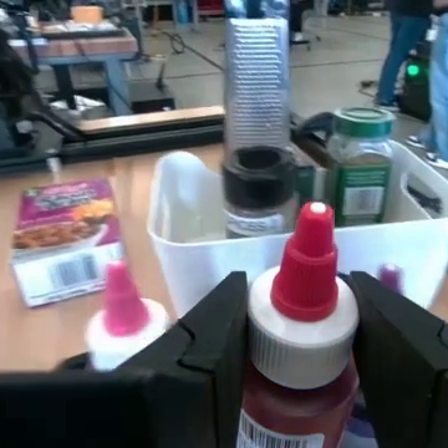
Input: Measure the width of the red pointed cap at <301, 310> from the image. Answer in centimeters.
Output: 1.1 cm.
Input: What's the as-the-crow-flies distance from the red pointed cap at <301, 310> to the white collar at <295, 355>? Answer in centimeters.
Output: 0.9 cm.
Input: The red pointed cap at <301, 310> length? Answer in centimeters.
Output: 2.5 cm.
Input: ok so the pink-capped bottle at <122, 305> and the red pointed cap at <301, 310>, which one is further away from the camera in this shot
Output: The pink-capped bottle.
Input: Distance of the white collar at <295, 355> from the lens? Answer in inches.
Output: 3.4 in.
